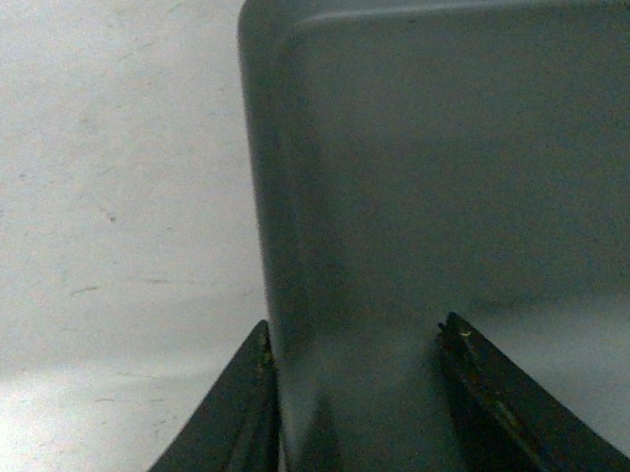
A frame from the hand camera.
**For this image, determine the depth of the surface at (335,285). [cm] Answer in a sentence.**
The camera is 10.6 centimetres from the surface at (335,285).

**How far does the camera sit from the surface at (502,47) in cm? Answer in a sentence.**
That's 14.8 centimetres.

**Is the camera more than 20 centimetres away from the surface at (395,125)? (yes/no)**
No

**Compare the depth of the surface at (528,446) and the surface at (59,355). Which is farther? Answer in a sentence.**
The surface at (59,355), it's more distant.

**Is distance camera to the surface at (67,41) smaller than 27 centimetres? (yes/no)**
Yes

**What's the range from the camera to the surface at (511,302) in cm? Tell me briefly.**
Roughly 10.7 centimetres.

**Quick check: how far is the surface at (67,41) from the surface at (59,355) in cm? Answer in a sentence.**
It's about 9.9 centimetres.

